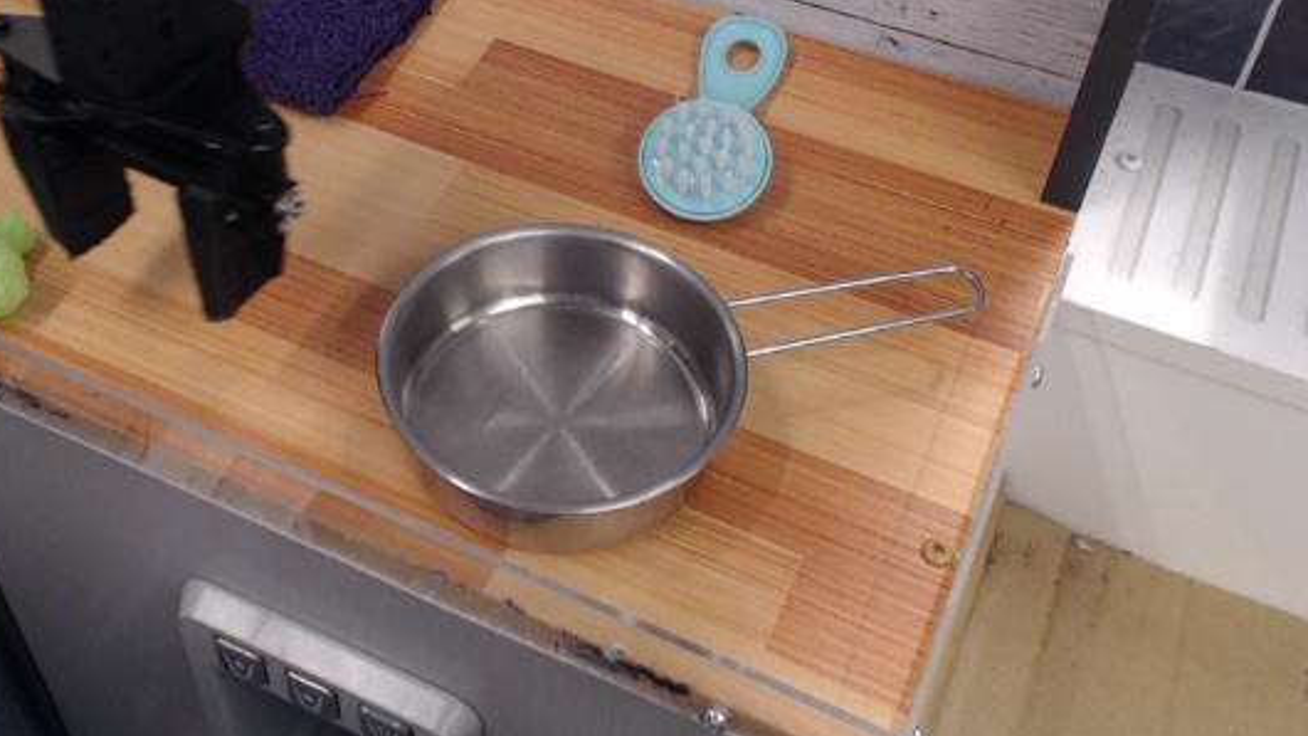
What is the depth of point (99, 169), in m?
0.429
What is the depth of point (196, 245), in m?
0.389
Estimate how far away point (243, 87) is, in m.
0.381
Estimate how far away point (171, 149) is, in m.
0.392
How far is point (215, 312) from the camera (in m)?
0.407
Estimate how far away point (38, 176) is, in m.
0.415
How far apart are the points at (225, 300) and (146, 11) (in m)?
0.081
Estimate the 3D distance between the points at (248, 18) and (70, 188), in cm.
7.4
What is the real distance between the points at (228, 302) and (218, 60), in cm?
6.4
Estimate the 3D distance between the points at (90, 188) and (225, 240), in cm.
6.9
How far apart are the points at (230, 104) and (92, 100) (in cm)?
3.6
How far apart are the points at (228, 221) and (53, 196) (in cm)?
7.0
